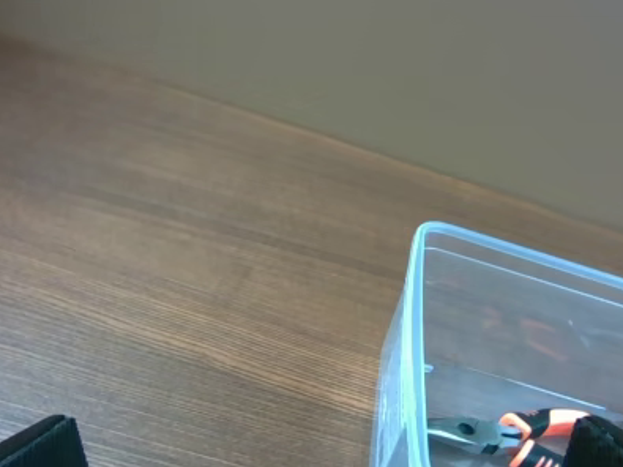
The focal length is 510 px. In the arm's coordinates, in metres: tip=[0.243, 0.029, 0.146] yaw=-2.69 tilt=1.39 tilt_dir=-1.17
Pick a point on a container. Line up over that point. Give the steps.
Container: pixel (526, 332)
Where the gripper would land: below the image
Gap right in the image ≈ 0.166 m
Gap up in the image ≈ 0.187 m
Image right, in the arm's axes = (cos(yaw), sin(yaw)) = (cos(-2.69), sin(-2.69)) = (-0.900, -0.436)
Image up, in the arm's axes = (-sin(yaw), cos(yaw)) = (0.436, -0.900)
Move = gap right * image right + gap up * image up = 0.166 * (-0.900, -0.436) + 0.187 * (0.436, -0.900) = (-0.068, -0.241) m
New position = tip + move = (0.243, 0.029) + (-0.068, -0.241) = (0.175, -0.212) m
Distance to move = sqrt((-0.068)^2 + (-0.241)^2) = 0.250 m
Already lined up (within 0.02 m)? 0.250 >= 0.02, so no
